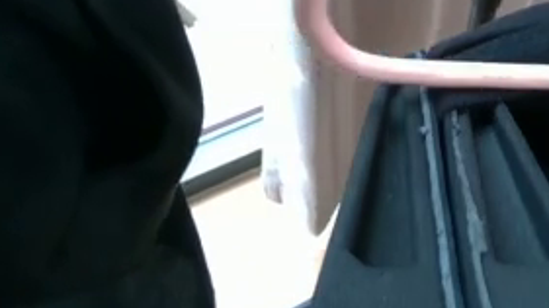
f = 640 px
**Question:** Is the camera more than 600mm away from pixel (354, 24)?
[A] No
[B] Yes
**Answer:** [B] Yes

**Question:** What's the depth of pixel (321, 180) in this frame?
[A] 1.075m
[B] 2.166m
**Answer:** [A] 1.075m

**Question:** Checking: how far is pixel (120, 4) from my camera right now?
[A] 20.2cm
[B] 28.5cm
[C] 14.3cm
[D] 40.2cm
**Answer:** [B] 28.5cm

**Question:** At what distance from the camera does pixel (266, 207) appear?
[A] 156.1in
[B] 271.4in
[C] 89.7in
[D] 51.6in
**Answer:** [D] 51.6in

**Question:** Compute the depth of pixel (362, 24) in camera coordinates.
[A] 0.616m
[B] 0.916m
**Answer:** [B] 0.916m

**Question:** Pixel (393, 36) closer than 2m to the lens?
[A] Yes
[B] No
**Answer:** [A] Yes

